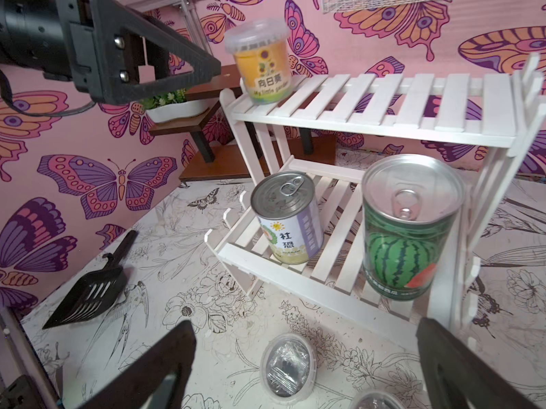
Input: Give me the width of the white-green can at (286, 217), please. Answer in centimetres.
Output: Roughly 6.6 centimetres.
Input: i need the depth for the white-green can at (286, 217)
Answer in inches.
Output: About 9.3 inches.
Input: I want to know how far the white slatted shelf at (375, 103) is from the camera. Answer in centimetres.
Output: 22.5 centimetres or so.
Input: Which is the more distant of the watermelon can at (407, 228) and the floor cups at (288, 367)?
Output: The floor cups is the farther one.
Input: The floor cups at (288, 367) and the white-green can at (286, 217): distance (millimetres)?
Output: Looks like 180 millimetres.
